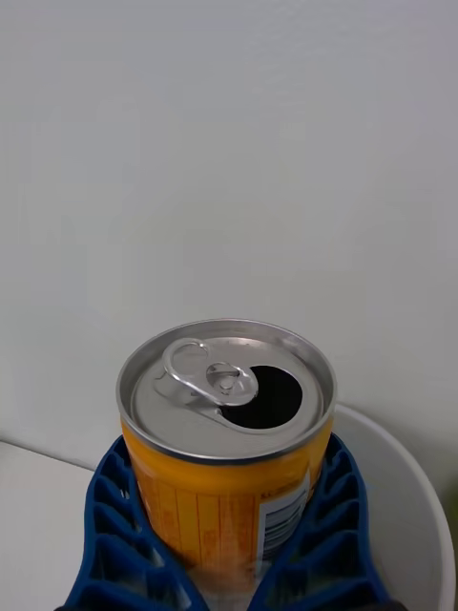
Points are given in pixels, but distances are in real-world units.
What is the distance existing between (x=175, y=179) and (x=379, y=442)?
24.7 cm

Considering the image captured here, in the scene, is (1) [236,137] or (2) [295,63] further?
(1) [236,137]

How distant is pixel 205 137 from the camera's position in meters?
0.254

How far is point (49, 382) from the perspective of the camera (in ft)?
1.658

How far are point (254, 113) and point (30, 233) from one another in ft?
0.823

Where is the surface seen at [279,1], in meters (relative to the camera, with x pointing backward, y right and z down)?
(-0.196, 0.029, -0.162)

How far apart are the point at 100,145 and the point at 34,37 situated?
0.078m

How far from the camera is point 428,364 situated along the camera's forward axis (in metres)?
0.270

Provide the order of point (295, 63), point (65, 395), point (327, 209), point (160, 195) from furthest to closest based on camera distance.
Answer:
point (65, 395) → point (160, 195) → point (327, 209) → point (295, 63)

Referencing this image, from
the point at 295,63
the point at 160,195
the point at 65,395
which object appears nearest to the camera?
the point at 295,63

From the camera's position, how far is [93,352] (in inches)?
16.96

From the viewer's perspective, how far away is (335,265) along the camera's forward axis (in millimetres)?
258

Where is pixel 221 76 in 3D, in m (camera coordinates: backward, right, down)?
(-0.230, -0.002, -0.143)

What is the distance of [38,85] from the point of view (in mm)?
277

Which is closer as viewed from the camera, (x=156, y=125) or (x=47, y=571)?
(x=156, y=125)

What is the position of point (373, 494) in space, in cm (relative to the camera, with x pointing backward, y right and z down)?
(-27.6, 11.0, 13.8)

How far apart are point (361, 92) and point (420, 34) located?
0.112ft

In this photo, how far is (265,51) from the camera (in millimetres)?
213

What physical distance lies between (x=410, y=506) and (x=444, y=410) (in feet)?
0.279

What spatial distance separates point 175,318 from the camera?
0.345 meters

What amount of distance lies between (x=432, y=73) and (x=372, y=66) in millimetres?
30

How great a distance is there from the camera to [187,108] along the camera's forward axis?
24.9 cm
